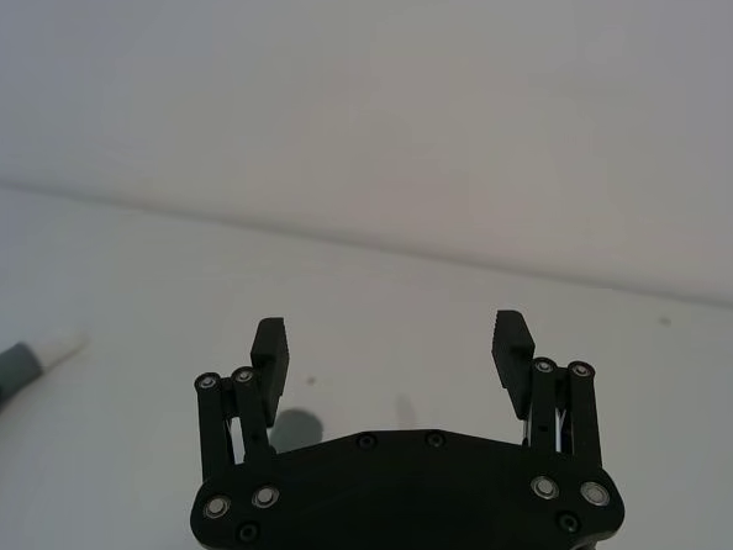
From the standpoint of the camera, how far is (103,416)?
0.299 metres

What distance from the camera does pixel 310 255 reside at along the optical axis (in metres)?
0.442

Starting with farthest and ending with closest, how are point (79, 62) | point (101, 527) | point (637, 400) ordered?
point (79, 62) → point (637, 400) → point (101, 527)

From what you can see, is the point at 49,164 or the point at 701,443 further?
the point at 49,164

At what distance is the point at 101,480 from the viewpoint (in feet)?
0.875

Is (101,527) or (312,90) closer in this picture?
(101,527)

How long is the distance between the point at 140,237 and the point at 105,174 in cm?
13.8

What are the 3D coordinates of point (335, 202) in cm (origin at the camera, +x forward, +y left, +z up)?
(49.0, 3.2, 7.3)

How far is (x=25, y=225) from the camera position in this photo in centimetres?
46.7

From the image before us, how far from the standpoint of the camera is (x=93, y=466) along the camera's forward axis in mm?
273

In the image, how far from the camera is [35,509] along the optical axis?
253mm

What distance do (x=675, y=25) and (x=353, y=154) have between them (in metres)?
0.270

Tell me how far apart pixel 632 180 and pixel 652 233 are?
0.058 meters

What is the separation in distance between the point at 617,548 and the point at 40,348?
0.375 meters

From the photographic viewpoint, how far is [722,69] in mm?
356

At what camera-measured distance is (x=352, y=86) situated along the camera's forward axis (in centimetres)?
41.9

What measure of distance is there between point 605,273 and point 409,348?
233 mm

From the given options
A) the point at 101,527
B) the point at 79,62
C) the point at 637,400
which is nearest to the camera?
the point at 101,527

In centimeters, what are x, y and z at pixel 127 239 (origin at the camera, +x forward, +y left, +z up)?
(44.9, 22.1, 3.3)

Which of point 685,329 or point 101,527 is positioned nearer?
point 101,527

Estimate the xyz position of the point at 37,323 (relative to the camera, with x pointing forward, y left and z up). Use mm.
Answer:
(361, 245, -36)

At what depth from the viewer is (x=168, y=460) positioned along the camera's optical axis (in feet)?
0.910

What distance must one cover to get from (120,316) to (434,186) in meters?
0.290
